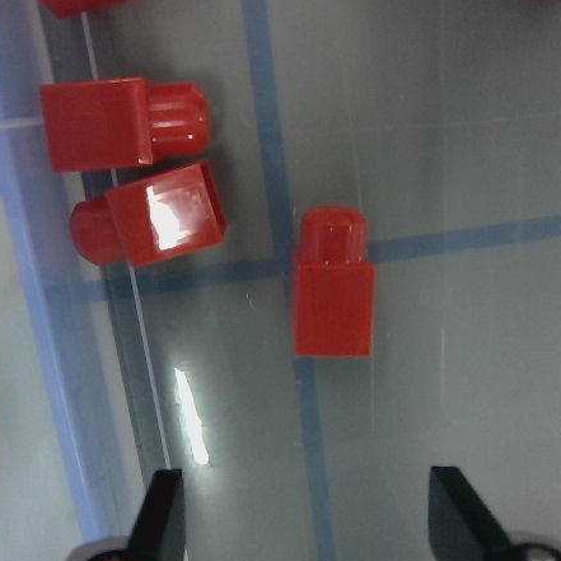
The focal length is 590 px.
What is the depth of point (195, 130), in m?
0.220
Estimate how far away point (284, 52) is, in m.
0.241
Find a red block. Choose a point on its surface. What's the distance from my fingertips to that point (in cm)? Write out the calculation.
Where the fingertips would meet: pixel (304, 496), depth: about 16.0 cm
Red block: pixel (333, 294), depth: about 22.8 cm
Ahead = object depth - fingertip depth = 22.8 - 16.0 = 6.8 cm
Right of the fingertips: about 1.6 cm
Down from the fingertips: about -5.4 cm
Total distance = sqrt(ahead^2 + right^2 + down^2) = sqrt(6.8^2 + 1.6^2 + (-5.4)^2) = 8.8 cm
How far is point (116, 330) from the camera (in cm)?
26.9
